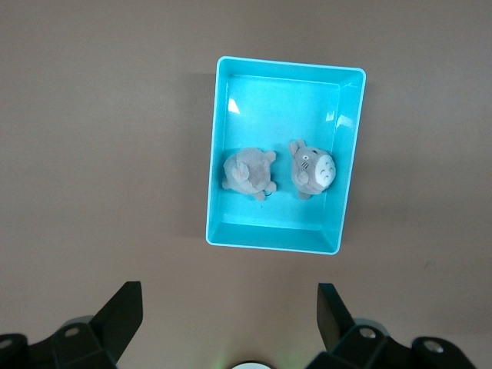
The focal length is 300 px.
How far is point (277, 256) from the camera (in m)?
0.648
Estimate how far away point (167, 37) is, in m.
0.564
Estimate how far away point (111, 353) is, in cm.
11.9
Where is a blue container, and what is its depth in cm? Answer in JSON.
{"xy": [272, 104], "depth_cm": 58.9}
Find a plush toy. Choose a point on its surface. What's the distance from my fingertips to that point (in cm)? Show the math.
Where the fingertips would meet: pixel (229, 300), depth ~ 16.4 cm
Plush toy: pixel (247, 168), depth ~ 53.9 cm
Forward = object depth - fingertip depth = 53.9 - 16.4 = 37.5 cm
Right of the fingertips ~ 0.8 cm
Down from the fingertips ~ -9.7 cm
Distance = sqrt(forward**2 + right**2 + down**2) = sqrt(37.5**2 + 0.8**2 + (-9.7)**2) = 38.7 cm
